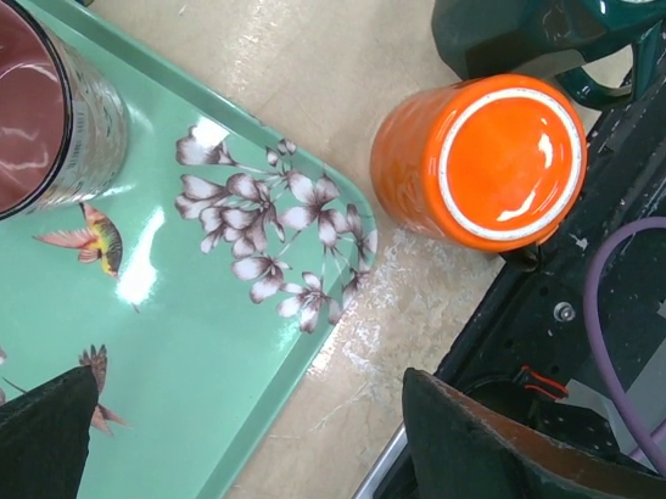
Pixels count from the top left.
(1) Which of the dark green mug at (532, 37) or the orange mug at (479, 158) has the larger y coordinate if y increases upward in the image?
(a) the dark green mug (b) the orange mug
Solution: a
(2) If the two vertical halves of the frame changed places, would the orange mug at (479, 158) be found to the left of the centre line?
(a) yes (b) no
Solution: a
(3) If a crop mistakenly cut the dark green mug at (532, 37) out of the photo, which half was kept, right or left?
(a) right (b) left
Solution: b
